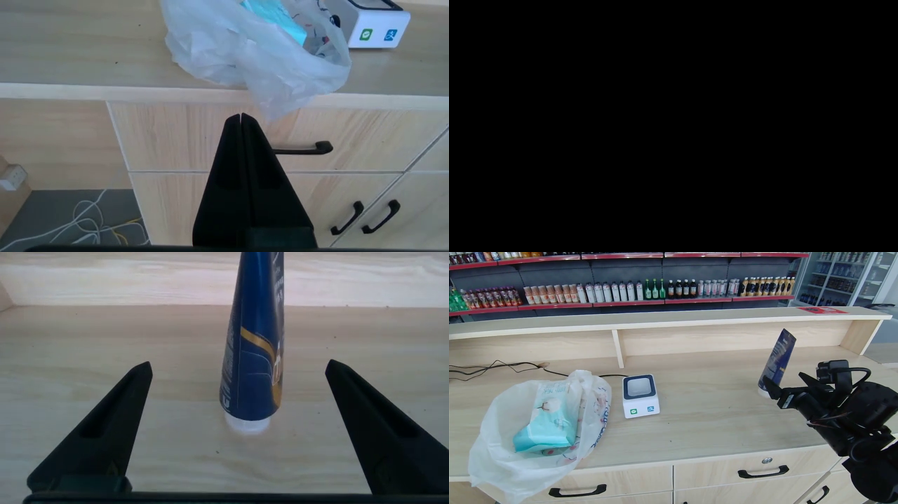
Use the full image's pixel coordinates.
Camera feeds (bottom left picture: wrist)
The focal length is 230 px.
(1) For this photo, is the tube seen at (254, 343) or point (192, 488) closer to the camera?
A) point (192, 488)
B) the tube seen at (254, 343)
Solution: B
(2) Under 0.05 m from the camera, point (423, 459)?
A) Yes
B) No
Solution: B
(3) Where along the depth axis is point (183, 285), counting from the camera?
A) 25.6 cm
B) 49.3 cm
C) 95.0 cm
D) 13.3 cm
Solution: B
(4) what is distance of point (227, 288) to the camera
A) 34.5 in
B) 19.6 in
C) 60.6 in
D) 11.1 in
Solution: B
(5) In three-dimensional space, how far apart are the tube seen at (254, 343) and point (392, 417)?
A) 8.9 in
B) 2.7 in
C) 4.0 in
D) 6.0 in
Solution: C
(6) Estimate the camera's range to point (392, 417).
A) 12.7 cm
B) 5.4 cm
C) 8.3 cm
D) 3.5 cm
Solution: C
